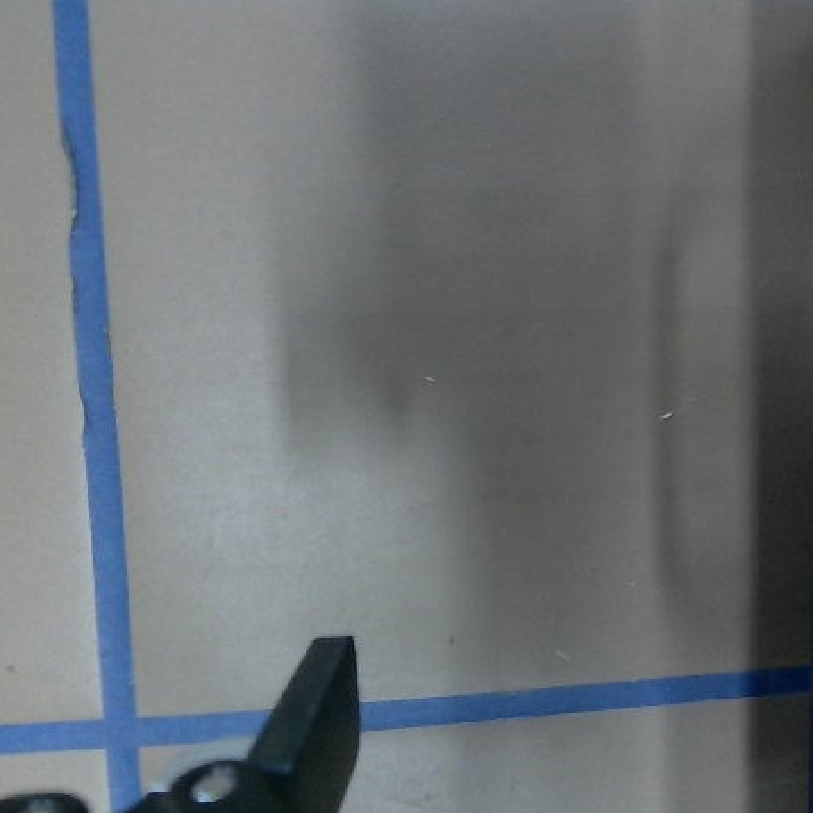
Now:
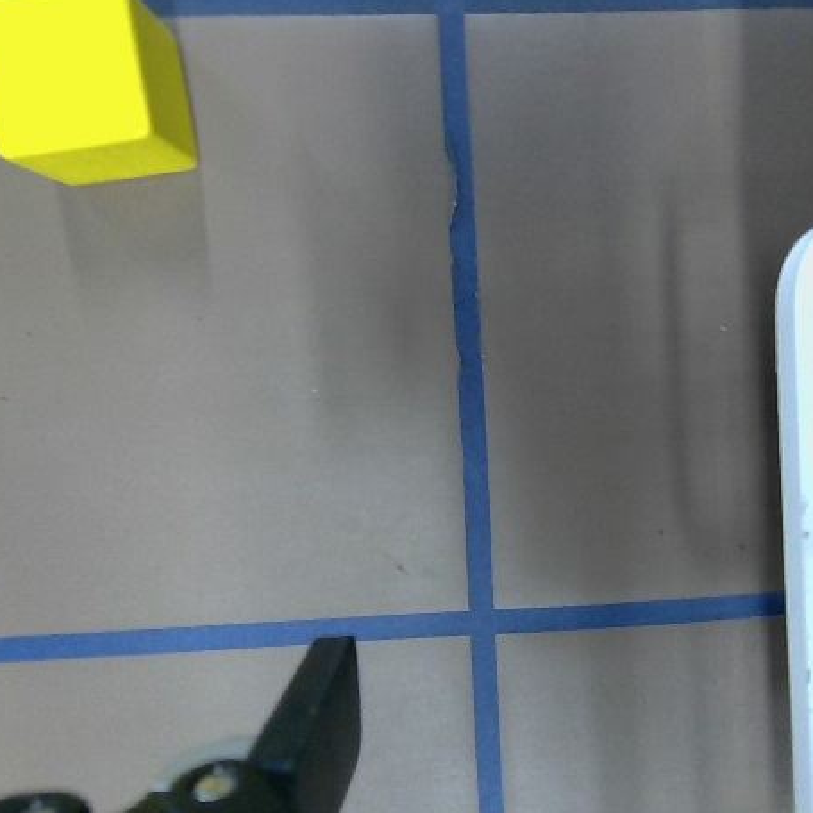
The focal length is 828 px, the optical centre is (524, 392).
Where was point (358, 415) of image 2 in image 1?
out of view
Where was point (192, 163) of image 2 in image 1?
out of view
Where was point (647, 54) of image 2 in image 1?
[332, 31]
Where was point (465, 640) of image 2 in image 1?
[99, 754]
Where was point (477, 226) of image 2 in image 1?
[106, 241]
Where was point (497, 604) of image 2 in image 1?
[141, 711]
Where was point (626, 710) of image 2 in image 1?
out of view
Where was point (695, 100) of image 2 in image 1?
[395, 93]
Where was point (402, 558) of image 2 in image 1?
[14, 656]
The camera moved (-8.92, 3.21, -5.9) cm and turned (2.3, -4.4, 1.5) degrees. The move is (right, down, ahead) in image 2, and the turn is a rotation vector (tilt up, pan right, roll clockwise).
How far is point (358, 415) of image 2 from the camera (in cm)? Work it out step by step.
Same point in image 1: out of view, so can't triangulate
Estimated depth ≈ 32.0 cm
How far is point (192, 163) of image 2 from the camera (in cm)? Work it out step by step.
Same point in image 1: out of view, so can't triangulate
Estimated depth ≈ 30.3 cm
